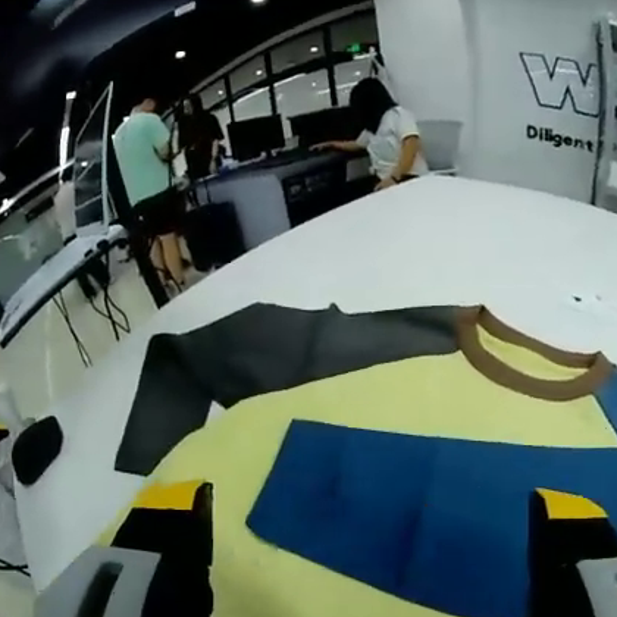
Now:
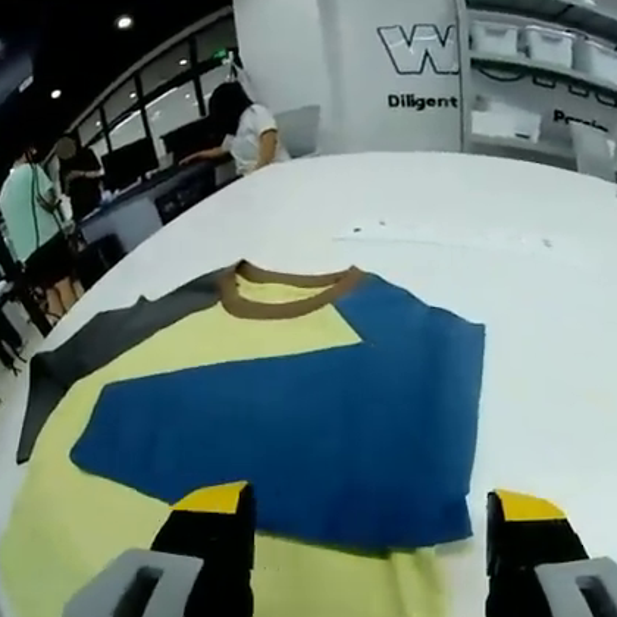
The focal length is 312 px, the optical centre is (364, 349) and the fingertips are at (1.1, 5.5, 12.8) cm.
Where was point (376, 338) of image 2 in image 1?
out of view
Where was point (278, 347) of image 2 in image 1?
[547, 435]
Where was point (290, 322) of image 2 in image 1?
[553, 405]
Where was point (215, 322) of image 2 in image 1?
[460, 378]
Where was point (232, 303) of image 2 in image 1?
[480, 359]
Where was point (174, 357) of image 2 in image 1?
[407, 412]
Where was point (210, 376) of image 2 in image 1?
[470, 457]
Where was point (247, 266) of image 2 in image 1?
[488, 315]
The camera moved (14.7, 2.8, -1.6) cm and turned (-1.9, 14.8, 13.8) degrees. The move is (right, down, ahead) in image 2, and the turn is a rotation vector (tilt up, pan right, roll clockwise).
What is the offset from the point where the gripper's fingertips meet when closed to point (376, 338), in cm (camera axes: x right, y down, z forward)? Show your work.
In image 1: out of view, so can't triangulate
Depth ≈ 21.5 cm
Right of the camera = (x − centre x) × depth / focal length = (376 − 364) × 21.5 / 312 = 0.8 cm
Down from the camera = (y − centre y) × depth / focal length = (338 − 349) × 21.5 / 312 = -0.8 cm
Offset = (right, down, depth) − fingertips = (0.8, -0.8, 21.5) − (1.1, 5.5, 12.8) = (-0.3, -6.3, 8.7) cm
Is that point where the fingertips would close? no
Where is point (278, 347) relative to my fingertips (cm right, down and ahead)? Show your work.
In image 1: (547, 435)
Lens distortion: too large to triangulate
Depth ≈ 21.9 cm
Right of the camera ≈ -6.2 cm
Down from the camera ≈ -0.1 cm
Offset = (right, down, depth) − fingertips = (-6.2, -0.1, 21.9) − (1.1, 5.5, 12.8) = (-7.3, -5.6, 9.1) cm
Is that point where the fingertips would close? no
